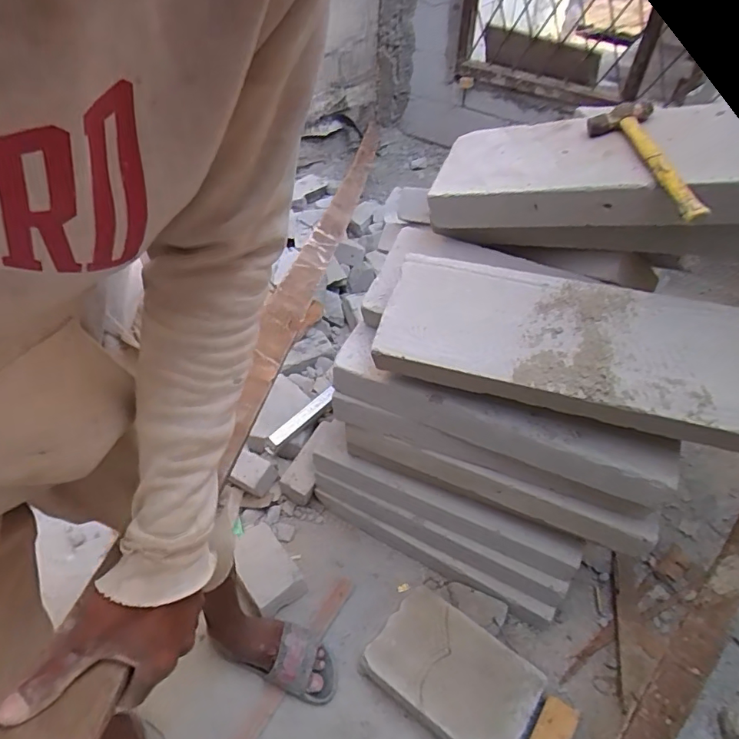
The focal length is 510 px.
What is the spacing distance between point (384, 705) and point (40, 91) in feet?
3.80

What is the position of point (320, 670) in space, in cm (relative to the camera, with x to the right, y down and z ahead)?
(-10.0, 61.4, 104.3)

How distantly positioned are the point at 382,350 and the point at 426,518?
0.51 metres

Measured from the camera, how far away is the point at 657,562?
4.104ft

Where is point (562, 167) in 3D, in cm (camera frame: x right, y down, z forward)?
(31.0, -32.4, 82.1)

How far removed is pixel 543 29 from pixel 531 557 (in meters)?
1.97

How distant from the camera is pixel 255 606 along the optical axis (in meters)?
1.09

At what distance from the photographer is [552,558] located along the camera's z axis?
1047 millimetres

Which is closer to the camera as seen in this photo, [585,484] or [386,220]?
[585,484]

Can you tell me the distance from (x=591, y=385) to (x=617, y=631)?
28.24 inches

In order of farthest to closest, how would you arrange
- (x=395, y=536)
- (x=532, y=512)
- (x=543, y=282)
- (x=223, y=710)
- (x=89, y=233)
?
(x=395, y=536) → (x=223, y=710) → (x=532, y=512) → (x=543, y=282) → (x=89, y=233)

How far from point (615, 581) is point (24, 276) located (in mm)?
1329

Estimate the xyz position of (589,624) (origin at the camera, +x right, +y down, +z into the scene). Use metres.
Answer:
(0.492, 0.570, 1.144)

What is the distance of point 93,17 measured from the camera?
0.585ft

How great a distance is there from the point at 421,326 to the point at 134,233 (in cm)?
60.2

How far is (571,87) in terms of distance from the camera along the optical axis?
1913mm

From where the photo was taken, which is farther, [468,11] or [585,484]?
[468,11]

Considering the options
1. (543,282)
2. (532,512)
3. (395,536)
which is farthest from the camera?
(395,536)

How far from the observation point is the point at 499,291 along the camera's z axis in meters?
0.83

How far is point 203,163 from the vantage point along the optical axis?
0.881ft

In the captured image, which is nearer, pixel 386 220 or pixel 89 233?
pixel 89 233

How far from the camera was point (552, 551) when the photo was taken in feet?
3.45

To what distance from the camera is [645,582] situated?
121.3 cm
